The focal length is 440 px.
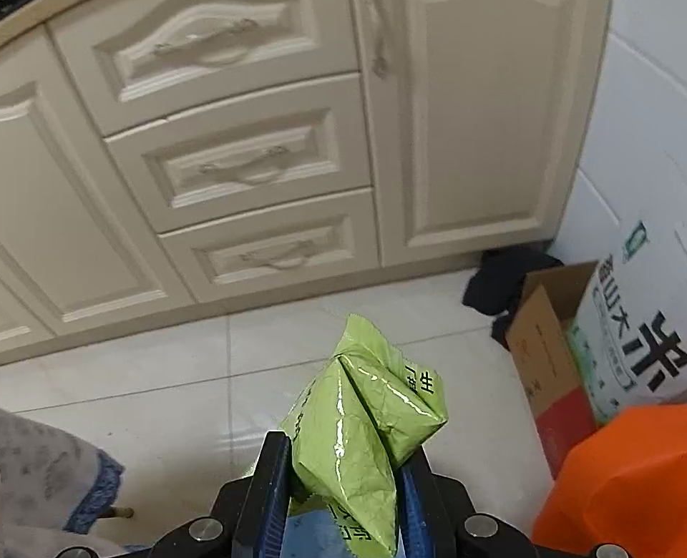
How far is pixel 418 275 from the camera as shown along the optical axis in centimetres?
98.7

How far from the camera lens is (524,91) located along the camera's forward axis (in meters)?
0.63

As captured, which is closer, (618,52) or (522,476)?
(618,52)

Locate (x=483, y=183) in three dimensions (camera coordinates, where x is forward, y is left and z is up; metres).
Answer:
(0.776, -0.256, 0.180)

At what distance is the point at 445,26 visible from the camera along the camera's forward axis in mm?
535

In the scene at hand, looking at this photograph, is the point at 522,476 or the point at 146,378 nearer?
the point at 522,476

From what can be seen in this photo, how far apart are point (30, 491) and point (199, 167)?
0.53 metres

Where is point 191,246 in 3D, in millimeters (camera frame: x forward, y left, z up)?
(790, 281, 65)

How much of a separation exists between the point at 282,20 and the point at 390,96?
0.644 feet

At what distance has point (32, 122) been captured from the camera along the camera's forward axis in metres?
0.52

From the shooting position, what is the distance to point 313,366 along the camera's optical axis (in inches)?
34.79

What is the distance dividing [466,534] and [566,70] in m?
0.73

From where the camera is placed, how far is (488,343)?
876 millimetres

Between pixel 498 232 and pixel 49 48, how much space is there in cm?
87.0

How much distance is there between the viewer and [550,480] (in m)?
0.68

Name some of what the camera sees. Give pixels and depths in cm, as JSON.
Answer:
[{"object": "crumpled green snack packet", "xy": [363, 433], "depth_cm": 9.1}, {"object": "cardboard box", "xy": [550, 362], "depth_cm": 67.0}, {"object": "white rice sack", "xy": [668, 318], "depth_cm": 42.2}]

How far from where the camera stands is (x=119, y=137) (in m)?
0.59

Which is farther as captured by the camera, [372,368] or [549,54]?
[549,54]
